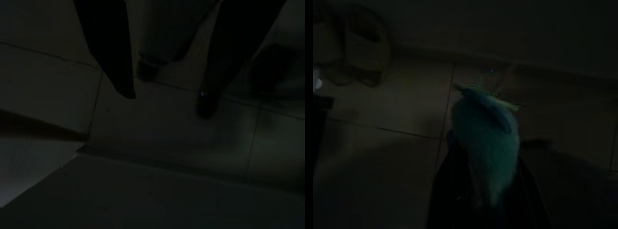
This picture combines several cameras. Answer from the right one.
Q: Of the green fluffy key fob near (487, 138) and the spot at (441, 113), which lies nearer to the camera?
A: The green fluffy key fob near (487, 138)
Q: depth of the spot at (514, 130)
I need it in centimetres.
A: 7.3 centimetres
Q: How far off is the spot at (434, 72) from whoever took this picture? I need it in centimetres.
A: 68.0 centimetres
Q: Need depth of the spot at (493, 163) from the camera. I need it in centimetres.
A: 6.9 centimetres
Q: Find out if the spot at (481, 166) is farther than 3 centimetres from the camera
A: Yes
